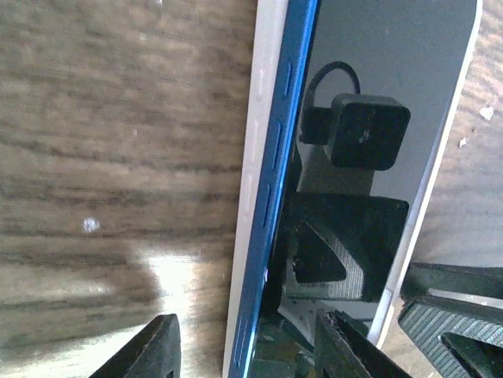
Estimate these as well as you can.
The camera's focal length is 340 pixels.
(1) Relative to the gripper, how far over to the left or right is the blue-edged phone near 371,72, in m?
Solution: 0.033 right
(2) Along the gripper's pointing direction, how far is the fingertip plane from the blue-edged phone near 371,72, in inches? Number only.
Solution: 1.0
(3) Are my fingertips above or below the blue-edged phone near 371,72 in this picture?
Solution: below
